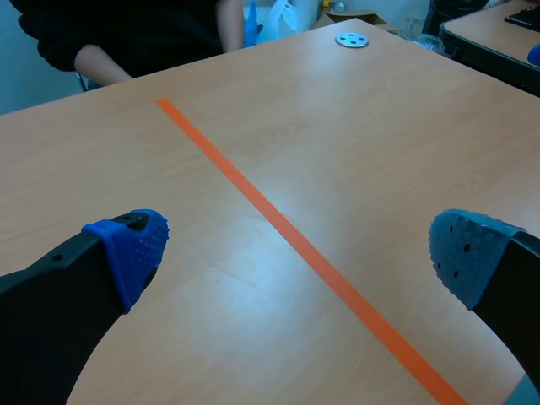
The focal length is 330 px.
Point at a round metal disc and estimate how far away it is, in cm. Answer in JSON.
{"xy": [351, 40], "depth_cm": 69.3}
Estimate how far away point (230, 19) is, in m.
0.832
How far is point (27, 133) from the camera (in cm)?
47.0
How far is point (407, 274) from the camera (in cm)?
35.0
